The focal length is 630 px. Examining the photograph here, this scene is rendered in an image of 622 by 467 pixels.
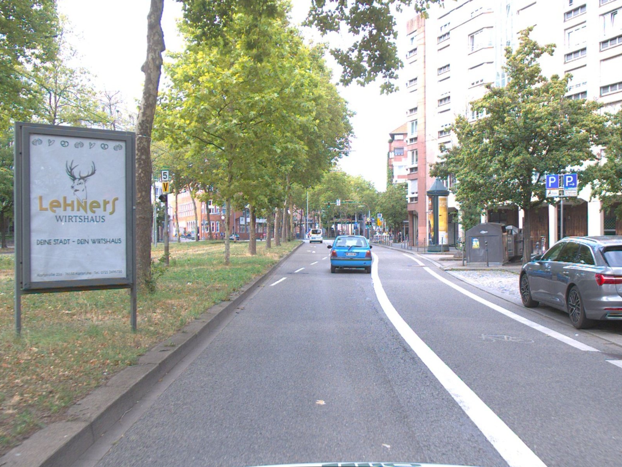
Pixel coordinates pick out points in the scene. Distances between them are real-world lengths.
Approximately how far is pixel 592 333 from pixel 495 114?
18601 mm

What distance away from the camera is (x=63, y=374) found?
5845 mm

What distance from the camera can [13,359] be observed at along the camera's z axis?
664cm

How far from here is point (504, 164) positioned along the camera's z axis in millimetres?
25208

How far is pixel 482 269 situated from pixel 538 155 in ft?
19.3

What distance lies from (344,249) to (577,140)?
1016 centimetres

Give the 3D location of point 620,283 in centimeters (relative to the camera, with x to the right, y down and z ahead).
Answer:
(469, 72, 933)

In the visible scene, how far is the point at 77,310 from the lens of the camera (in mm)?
10379

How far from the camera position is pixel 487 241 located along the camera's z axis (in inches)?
1038

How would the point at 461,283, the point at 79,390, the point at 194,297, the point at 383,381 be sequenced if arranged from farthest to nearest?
1. the point at 461,283
2. the point at 194,297
3. the point at 383,381
4. the point at 79,390

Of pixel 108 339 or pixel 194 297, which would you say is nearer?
pixel 108 339

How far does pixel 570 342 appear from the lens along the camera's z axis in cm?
890

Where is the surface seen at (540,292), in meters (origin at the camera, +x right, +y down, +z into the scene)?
(4.61, 1.12, 12.42)

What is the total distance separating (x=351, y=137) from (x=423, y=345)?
158 feet

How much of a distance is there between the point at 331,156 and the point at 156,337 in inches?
2341

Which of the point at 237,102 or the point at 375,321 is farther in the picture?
the point at 237,102

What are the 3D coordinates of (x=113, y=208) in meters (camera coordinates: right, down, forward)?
(-2.56, -0.31, 8.25)

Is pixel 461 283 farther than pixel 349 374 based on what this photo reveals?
Yes

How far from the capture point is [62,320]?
9328 mm

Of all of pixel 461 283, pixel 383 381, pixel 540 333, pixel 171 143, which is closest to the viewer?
pixel 383 381

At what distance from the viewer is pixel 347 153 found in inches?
2234

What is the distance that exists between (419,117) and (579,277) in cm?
5030

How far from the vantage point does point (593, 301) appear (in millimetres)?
9549
